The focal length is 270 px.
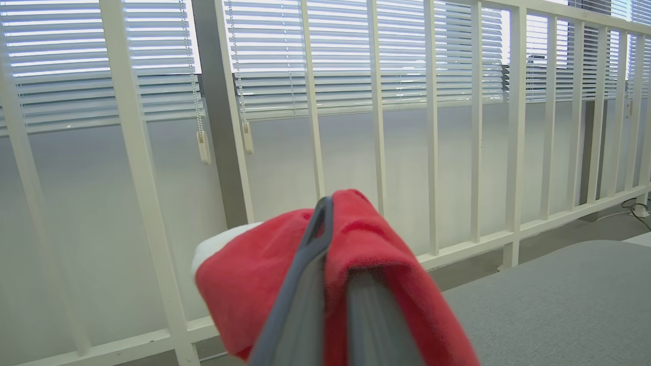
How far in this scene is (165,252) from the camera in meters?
0.61

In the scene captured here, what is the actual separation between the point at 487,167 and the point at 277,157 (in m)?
0.81

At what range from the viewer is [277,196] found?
2.725 ft

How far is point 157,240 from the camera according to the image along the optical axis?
0.60m

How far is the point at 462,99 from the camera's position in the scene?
2.981 ft

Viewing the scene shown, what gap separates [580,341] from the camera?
331 millimetres

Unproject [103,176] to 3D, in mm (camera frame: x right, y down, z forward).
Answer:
(-591, -17, 692)

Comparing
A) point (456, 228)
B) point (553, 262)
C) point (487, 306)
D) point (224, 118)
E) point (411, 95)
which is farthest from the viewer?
point (456, 228)

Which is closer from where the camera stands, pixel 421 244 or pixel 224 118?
pixel 224 118

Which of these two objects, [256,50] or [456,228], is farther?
[456,228]

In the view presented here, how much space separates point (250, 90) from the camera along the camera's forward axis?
68.0 centimetres

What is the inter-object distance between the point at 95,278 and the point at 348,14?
1022mm

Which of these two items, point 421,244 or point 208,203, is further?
point 421,244

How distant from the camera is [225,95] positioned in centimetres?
64.8

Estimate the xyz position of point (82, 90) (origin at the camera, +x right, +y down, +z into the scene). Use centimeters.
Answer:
(-56.5, -21.5, 59.5)

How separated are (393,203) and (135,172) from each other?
74.2 centimetres

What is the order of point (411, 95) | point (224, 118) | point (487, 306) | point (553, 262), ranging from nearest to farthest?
point (487, 306)
point (553, 262)
point (224, 118)
point (411, 95)

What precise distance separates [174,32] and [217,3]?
0.13 metres

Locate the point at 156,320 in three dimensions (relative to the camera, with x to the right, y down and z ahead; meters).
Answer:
(-0.468, 0.381, 0.722)

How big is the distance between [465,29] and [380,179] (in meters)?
0.58

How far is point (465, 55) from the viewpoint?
0.88 metres

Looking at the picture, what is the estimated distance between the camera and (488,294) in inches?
17.26

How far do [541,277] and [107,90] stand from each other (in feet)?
3.26
